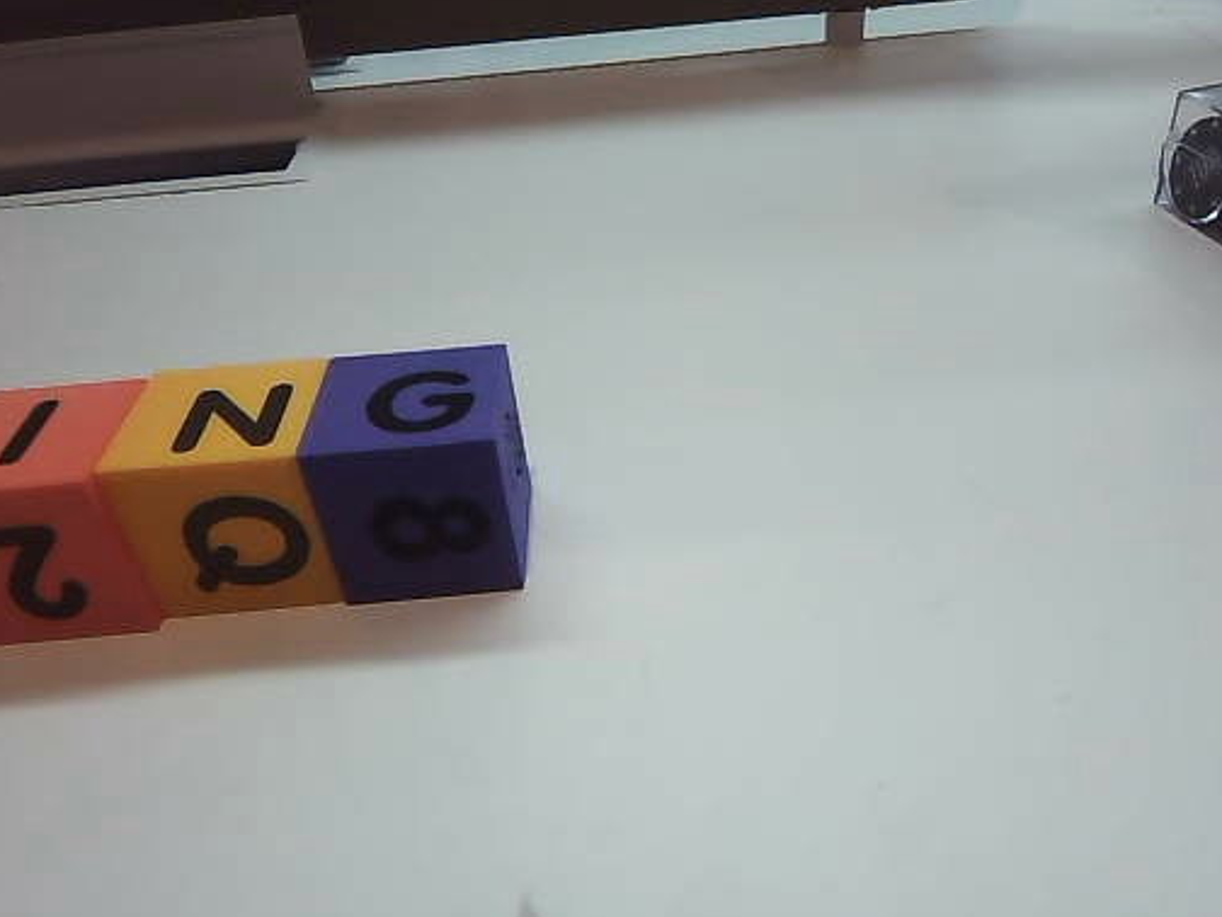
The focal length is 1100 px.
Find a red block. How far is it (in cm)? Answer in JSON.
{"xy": [6, 513], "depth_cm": 29.1}
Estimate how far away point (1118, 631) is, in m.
0.294
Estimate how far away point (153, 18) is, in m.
0.648
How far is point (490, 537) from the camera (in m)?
0.315
